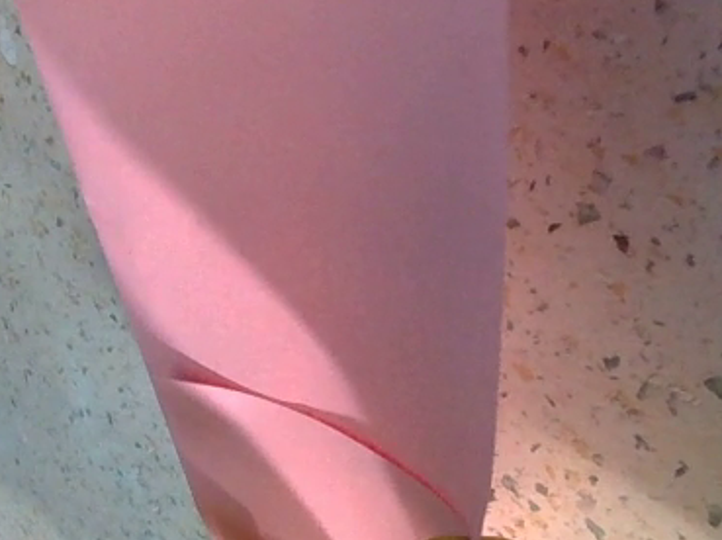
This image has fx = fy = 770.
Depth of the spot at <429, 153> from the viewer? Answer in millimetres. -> 106 millimetres
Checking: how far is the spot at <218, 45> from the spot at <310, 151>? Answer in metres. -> 0.026 metres
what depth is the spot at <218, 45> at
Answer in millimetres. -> 132 millimetres
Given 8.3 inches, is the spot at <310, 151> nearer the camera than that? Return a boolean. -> true
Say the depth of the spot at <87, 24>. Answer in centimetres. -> 15.8 centimetres
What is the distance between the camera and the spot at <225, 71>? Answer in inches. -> 5.2 inches
